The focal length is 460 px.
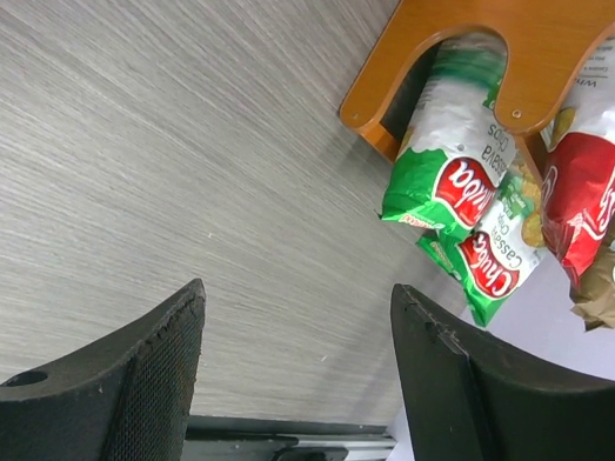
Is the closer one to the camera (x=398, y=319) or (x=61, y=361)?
(x=61, y=361)

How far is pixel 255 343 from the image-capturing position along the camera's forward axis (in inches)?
19.43

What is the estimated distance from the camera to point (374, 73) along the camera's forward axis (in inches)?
16.24

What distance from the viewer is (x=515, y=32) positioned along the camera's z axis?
1.130ft

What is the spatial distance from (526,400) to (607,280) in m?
0.584

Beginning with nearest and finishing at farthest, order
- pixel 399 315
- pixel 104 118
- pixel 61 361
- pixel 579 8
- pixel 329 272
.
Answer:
pixel 61 361 → pixel 399 315 → pixel 104 118 → pixel 579 8 → pixel 329 272

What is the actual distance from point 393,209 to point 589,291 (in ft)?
0.998

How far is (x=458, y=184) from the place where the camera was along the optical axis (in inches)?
16.31

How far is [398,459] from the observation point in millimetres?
930

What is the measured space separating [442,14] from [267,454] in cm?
55.0

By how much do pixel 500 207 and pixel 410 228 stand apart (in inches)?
5.42

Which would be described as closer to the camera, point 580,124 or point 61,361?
point 61,361

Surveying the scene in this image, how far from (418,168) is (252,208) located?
0.152 m

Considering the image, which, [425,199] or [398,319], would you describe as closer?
[398,319]

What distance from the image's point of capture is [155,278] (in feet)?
1.216

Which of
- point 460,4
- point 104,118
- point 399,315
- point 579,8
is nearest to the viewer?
point 399,315

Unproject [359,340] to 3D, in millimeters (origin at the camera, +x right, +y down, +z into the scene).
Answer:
(72, 154, 645)

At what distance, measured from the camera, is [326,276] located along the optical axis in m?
0.525

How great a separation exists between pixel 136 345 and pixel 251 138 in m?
0.300

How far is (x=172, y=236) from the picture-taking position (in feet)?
1.196

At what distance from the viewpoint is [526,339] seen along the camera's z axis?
854mm

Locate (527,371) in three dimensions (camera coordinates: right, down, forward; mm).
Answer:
(37, 24, 76)

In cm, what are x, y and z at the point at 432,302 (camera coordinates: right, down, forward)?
(3.3, 1.9, 12.2)
